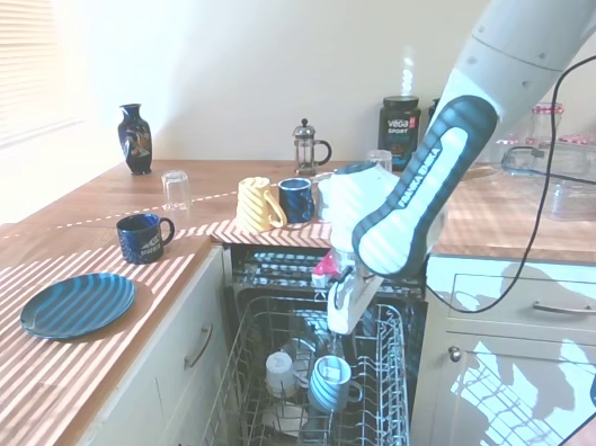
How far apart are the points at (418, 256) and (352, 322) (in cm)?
19.6
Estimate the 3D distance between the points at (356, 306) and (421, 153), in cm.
30.0
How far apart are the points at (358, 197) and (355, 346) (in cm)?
27.0
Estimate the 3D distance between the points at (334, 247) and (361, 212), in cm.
8.3
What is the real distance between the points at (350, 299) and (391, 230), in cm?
17.4
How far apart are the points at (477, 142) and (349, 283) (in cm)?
30.3
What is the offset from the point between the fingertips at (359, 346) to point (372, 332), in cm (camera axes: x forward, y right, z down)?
2.2, 3.0, -1.9
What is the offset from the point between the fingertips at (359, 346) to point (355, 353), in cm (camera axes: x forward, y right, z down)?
-5.4, -2.3, -0.4
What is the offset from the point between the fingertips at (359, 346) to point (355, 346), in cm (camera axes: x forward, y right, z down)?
-5.9, -2.4, -1.7
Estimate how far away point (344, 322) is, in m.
0.707
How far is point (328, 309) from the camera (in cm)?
71.7
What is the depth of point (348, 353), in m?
0.789
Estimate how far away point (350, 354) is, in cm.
78.7
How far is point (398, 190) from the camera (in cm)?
56.3
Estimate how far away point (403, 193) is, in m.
0.559
